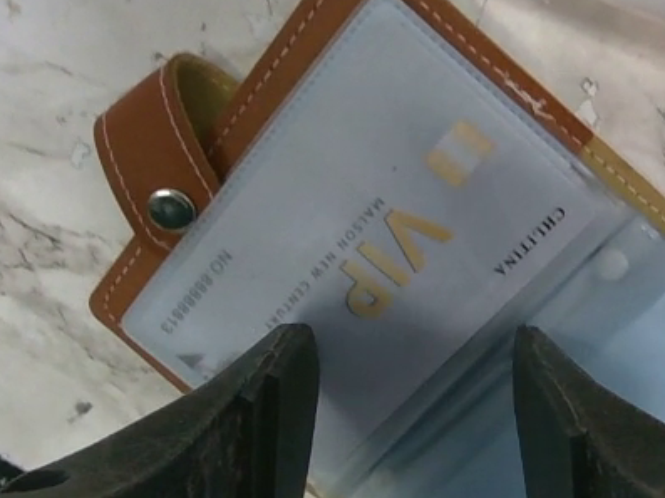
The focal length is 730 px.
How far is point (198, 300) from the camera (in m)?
0.147
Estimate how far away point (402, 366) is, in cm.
14.9
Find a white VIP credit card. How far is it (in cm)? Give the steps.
Location: (401, 203)
Opposite edges: (248, 153), (461, 345)
Apparent span = sqrt((461 - 248)^2 + (345 - 153)^2) = 287 px
Physical span: about 5.6 cm
Depth = focal length * physical span / apparent span = 730 * 5.6 / 287 = 14.2 cm
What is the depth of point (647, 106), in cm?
13.9
